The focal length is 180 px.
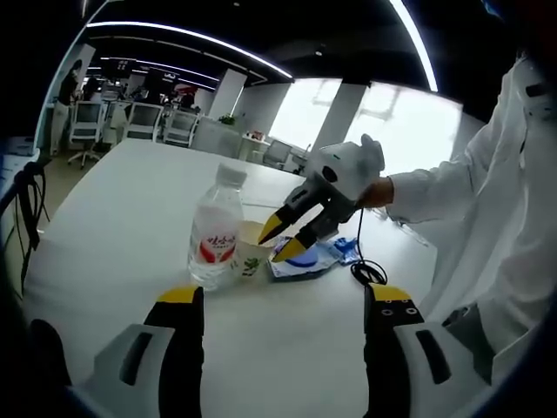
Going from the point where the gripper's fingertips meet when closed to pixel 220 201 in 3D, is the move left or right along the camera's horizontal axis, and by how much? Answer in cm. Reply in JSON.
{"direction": "left", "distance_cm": 6.4}

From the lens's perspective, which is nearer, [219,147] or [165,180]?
[165,180]

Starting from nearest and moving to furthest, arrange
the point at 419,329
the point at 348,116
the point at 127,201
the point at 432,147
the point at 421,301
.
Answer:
the point at 419,329 → the point at 127,201 → the point at 421,301 → the point at 432,147 → the point at 348,116

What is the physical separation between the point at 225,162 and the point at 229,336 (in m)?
0.893

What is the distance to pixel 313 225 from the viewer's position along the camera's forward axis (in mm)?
248

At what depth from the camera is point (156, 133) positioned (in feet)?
6.200

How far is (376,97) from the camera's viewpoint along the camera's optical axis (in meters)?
2.484

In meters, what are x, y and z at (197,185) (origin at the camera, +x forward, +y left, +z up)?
(0.529, 0.273, 0.067)

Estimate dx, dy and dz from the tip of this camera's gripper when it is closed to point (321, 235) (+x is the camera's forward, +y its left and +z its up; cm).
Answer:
(11.8, -5.3, 1.2)

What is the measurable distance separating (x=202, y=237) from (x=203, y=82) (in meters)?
7.016

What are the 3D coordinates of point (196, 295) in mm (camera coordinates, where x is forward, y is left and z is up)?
(88, 51, -51)

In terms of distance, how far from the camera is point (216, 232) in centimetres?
18.8

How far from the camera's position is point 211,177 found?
25.39 inches

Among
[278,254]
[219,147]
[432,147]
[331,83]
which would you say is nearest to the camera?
[278,254]

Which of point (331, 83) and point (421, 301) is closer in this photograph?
point (421, 301)

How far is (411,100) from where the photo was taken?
6.609 feet

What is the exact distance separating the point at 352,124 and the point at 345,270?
3.057m

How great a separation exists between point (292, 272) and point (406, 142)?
2.755m

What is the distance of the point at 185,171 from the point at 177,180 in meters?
0.100

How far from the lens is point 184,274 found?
233 millimetres

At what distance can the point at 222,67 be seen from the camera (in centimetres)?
440.9

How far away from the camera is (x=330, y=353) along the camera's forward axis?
198 millimetres

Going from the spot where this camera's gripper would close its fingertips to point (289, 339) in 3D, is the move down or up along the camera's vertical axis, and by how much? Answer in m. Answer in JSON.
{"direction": "down", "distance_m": 0.132}

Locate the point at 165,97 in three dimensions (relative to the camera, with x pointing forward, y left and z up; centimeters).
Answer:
(233.8, 211.6, 195.2)

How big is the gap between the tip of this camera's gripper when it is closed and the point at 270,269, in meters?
0.215

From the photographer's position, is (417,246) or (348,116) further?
(348,116)

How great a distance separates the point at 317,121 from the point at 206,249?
384.8cm
